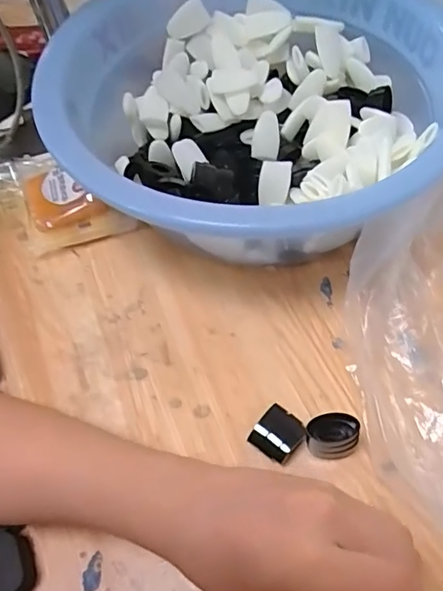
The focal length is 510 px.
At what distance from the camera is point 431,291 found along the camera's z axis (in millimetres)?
380

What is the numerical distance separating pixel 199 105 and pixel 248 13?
0.398ft

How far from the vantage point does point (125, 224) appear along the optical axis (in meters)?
0.47

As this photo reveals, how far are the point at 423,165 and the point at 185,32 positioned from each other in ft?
1.03

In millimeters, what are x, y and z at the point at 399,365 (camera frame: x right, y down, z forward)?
(130, 51, 353)

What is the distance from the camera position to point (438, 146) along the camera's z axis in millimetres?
347

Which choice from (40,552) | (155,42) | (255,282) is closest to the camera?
(40,552)

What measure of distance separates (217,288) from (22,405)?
0.18 m

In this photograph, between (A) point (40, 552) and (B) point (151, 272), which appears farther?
(B) point (151, 272)

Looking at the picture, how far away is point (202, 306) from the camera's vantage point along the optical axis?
0.43m

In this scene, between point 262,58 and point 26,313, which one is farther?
point 262,58

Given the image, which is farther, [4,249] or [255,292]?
[4,249]

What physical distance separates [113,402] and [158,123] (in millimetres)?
268

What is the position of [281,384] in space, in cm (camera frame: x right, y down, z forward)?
(4.7, 6.9, 38.2)

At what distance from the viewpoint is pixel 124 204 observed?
13.71 inches

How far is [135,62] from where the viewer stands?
530 millimetres

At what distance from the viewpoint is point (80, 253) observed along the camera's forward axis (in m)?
0.48

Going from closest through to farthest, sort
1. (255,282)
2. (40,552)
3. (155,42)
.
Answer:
(40,552)
(255,282)
(155,42)

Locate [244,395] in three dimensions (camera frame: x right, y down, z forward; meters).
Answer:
(0.018, 0.076, 0.378)

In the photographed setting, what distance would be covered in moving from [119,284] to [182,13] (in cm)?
28.6

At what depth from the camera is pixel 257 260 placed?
1.352 feet

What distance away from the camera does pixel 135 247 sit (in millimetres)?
478

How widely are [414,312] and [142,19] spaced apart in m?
0.38
